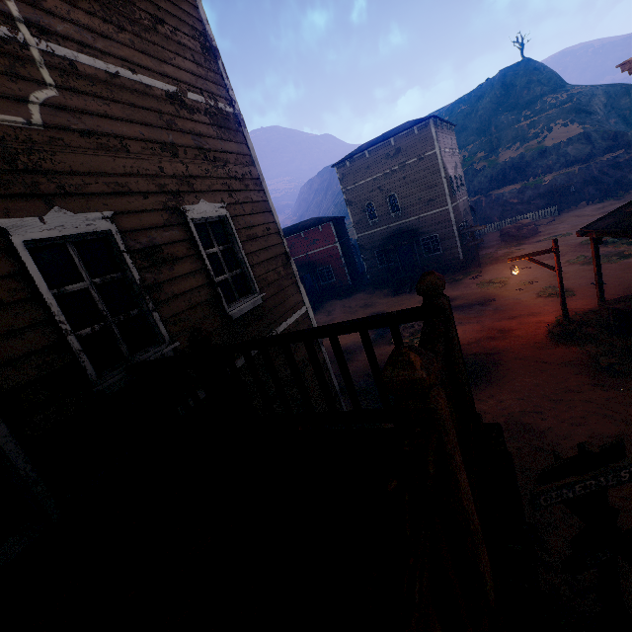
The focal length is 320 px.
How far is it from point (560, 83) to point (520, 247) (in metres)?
44.0

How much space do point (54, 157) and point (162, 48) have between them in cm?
286

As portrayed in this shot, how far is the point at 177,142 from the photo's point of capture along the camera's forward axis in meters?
4.48

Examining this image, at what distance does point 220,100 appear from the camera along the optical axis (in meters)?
5.61

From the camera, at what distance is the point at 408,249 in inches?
1335

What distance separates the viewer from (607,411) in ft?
25.9

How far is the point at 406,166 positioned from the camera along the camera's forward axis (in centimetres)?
2370

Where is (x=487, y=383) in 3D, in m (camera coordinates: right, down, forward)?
(5.73, 2.26, 10.56)

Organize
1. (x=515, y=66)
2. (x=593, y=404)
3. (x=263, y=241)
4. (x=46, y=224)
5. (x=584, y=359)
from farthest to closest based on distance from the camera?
(x=515, y=66) → (x=584, y=359) → (x=593, y=404) → (x=263, y=241) → (x=46, y=224)

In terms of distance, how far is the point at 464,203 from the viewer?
90.5ft

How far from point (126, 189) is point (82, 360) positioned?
6.66ft

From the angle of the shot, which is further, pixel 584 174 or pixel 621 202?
pixel 584 174

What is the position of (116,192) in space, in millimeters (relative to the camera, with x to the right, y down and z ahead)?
(-2236, -1386, 3533)

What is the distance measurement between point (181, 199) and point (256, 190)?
6.60ft

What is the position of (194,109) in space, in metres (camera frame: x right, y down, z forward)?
(-1.91, -3.24, 4.95)

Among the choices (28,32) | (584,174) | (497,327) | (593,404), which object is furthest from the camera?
(584,174)

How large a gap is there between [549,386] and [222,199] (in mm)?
10324

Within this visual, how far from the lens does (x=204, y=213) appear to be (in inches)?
183

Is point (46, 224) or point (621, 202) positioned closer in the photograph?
point (46, 224)

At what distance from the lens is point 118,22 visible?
13.1 ft

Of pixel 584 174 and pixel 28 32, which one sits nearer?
pixel 28 32

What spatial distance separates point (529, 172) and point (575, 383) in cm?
3854

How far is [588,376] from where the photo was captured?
30.5ft
